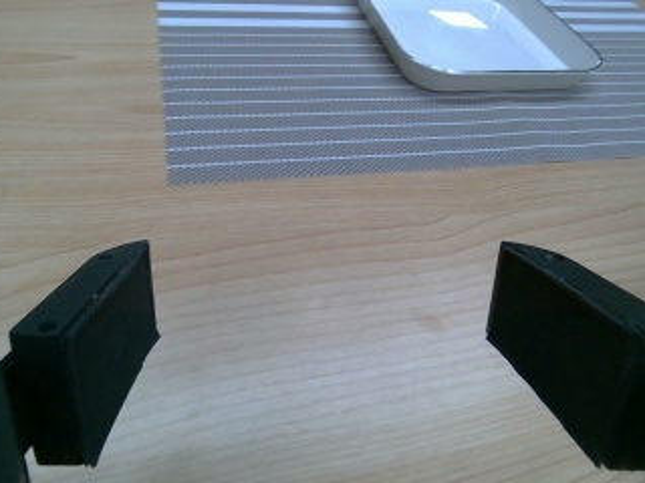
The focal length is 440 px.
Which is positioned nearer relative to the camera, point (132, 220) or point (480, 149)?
point (132, 220)

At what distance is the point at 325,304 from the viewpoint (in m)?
0.18

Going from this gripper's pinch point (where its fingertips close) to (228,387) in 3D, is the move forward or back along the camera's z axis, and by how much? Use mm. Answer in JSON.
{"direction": "forward", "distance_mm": 40}

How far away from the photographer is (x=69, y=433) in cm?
6.4

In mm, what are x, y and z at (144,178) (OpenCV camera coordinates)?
(-86, -31, 204)

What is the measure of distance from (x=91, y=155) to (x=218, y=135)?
0.07m

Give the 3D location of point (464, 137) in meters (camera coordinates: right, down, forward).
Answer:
(0.084, -0.062, 0.268)

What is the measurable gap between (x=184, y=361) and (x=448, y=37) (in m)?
0.30

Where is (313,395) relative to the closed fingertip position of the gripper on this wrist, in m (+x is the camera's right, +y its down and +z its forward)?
(-0.003, 0.048, 0.045)

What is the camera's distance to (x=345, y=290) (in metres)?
0.19

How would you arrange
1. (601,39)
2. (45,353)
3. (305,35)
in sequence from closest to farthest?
(45,353) < (305,35) < (601,39)

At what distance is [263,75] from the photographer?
0.891 ft

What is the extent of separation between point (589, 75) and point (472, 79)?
12.0 cm

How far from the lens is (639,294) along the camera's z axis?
21.8 centimetres

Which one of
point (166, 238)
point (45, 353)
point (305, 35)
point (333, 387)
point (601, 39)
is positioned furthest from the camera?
point (601, 39)

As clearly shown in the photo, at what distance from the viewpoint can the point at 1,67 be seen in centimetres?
23.5

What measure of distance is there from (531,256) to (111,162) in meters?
0.19

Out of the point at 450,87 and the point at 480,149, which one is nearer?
the point at 480,149

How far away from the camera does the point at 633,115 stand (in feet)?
1.04

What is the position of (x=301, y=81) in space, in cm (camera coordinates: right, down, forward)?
(-1.4, -10.1, 27.4)

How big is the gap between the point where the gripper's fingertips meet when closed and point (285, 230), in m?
0.09

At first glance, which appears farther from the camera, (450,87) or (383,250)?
(450,87)

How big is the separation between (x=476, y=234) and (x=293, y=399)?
123mm

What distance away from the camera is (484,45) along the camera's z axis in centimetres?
33.9

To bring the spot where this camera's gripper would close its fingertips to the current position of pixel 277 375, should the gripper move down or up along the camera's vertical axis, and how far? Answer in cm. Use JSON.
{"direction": "down", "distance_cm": 4.2}

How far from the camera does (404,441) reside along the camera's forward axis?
0.15 meters
